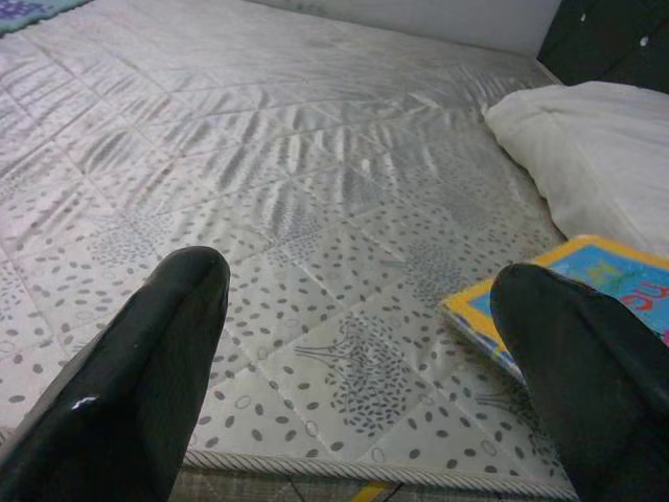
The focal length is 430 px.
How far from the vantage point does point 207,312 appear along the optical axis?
0.087 meters

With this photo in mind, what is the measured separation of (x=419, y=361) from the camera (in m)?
0.353

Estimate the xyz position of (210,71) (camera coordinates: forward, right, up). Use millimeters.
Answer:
(776, -232, 325)

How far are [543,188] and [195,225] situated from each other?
473 mm

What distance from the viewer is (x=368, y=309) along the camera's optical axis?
1.276ft

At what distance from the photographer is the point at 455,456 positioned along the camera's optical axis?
296 mm

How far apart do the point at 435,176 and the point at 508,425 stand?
0.387m

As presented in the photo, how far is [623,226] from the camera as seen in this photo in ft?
1.438

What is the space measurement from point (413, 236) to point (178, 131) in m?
0.350

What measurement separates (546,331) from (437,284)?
0.357 metres

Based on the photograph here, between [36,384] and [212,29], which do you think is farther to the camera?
[212,29]

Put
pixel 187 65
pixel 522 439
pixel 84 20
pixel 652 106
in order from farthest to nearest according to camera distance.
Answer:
pixel 84 20
pixel 187 65
pixel 652 106
pixel 522 439

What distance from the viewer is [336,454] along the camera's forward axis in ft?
0.928

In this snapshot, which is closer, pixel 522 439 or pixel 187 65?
pixel 522 439

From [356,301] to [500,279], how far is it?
0.295 meters

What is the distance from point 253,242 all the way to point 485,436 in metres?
0.270

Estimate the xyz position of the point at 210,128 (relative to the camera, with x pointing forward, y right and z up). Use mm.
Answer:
(606, -181, 173)

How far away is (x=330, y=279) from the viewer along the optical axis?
0.409 metres

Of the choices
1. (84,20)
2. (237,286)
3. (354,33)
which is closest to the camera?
(237,286)

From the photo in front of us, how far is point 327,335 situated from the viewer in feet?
1.173

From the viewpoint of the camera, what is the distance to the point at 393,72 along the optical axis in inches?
38.95

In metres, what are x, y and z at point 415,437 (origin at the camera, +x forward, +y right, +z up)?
(0.301, 0.055, -0.133)

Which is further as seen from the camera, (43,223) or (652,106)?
(652,106)
